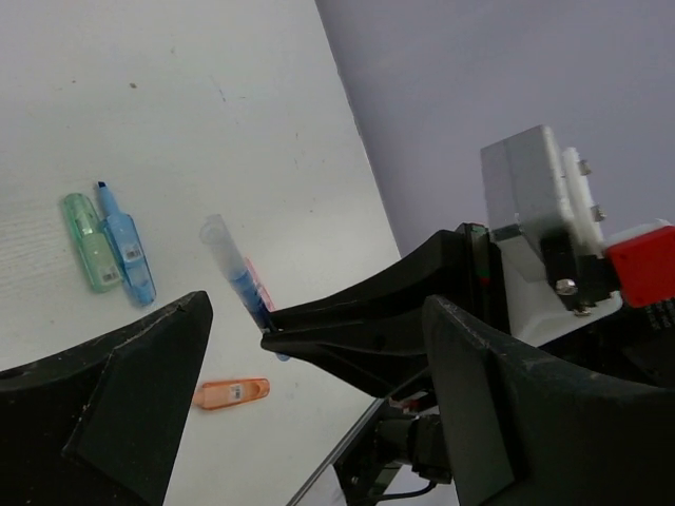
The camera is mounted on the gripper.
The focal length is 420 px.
- How far left or right should I steer the arm to line up with the blue pen at (120, 232)? Use inches. A rough figure will do. Return JSON. Positive means right.
- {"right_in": -7}
- How far left or right should I steer the arm to line up with the green marker? Use inches. A rough figure will do. Return JSON. Use signs: + is right.
- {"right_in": -8}
- Camera-to-green marker range? Use inches. A rough figure will do. Return JSON.
- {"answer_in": 13}
- How far is the blue pen at (120, 232) beyond where the jaws currently end, along the gripper axis? Use inches. A rough figure will do. Return JSON.
- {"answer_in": 6}
